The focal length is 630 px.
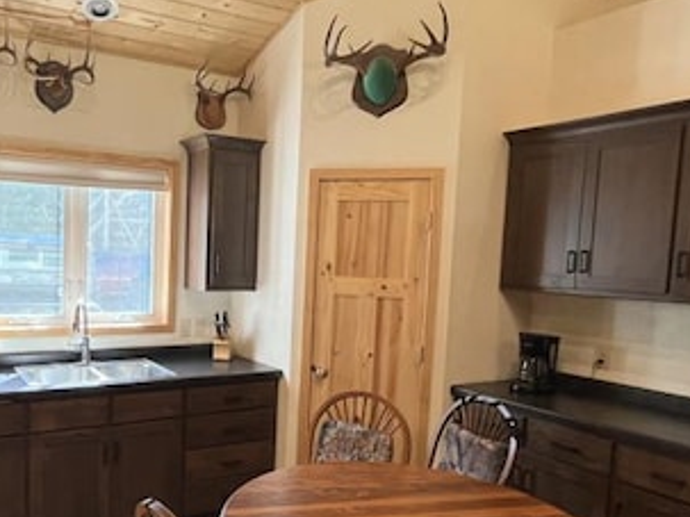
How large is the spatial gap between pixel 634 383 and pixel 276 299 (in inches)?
72.2

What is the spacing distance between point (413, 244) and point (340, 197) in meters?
0.47

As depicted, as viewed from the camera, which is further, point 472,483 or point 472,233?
point 472,233

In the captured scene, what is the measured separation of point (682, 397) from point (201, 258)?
2.49m

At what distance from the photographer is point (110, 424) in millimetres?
3014

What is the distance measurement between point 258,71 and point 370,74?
0.93 meters

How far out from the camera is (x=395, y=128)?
11.2 ft

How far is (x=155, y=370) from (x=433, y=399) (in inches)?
58.9

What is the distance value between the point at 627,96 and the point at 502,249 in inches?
35.9

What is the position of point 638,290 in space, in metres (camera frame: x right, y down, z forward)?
(1.23, 0.15, 3.09)

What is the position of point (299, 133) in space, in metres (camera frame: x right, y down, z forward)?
(-0.28, -0.69, 3.58)

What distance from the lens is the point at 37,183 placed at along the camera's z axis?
11.0ft

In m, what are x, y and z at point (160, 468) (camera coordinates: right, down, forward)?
(-0.99, 1.13, 3.19)

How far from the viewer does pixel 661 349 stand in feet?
10.8

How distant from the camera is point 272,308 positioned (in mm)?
3751

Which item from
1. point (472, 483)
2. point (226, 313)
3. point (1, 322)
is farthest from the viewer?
point (226, 313)

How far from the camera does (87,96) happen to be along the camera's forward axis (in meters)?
3.50

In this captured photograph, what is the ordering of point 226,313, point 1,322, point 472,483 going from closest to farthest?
point 472,483 < point 1,322 < point 226,313

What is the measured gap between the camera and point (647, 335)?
334 cm

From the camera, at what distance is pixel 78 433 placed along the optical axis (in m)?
2.90

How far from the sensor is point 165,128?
12.5 ft

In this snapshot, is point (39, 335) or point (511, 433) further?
point (39, 335)

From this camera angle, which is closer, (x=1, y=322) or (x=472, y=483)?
(x=472, y=483)
